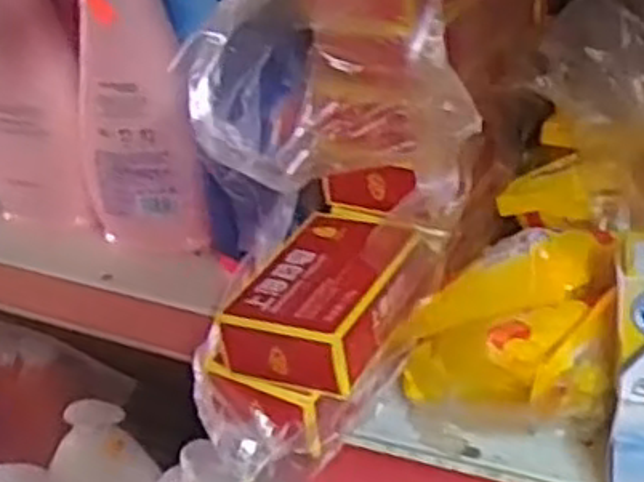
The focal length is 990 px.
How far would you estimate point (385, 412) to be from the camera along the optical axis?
46.2cm

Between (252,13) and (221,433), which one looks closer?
(252,13)

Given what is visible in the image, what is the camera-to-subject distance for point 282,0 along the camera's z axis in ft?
1.33

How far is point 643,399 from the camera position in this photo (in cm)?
40.0

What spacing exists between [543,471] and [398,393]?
80 mm

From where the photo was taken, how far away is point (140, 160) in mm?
591

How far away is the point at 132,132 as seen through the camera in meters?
0.58

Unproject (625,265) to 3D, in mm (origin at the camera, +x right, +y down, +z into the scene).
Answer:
(120, 10, 387)

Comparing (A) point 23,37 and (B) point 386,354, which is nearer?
(B) point 386,354

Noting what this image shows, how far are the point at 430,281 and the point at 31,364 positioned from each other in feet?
1.81

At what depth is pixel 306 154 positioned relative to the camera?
1.302 feet

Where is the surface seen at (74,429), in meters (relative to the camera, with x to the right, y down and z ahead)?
(-0.197, 0.151, 0.816)

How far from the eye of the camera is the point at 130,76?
22.25 inches

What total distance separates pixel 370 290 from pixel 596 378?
10.4 cm

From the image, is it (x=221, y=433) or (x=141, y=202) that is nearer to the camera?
(x=221, y=433)

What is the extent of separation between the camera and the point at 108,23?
1.827 ft

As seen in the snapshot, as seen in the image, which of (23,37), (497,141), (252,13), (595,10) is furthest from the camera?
(23,37)

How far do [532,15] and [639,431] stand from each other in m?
0.22

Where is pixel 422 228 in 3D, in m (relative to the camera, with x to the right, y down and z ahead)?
(0.047, -0.006, 0.460)

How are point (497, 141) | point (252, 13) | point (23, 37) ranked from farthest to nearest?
1. point (23, 37)
2. point (497, 141)
3. point (252, 13)

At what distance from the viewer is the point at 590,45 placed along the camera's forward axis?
0.45 metres

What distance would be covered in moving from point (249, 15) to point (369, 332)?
0.481ft
